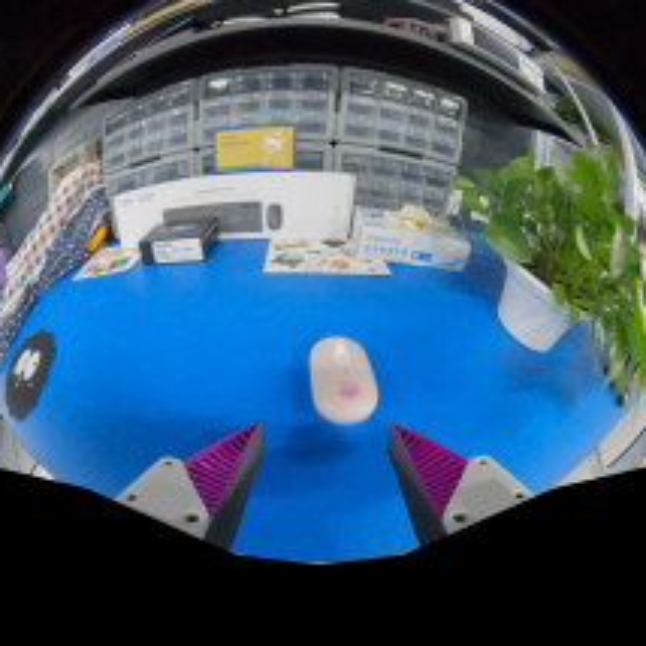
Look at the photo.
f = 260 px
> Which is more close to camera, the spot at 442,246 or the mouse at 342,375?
Closer: the mouse at 342,375
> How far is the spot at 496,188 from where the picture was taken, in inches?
The camera is 12.0 inches from the spot at 496,188.
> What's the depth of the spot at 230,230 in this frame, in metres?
Approximately 0.492 metres.
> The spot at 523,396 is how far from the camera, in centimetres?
Its depth is about 24.8 centimetres.
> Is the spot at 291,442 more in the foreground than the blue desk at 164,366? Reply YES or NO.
YES
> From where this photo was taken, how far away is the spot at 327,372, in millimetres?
Depth: 238 millimetres.
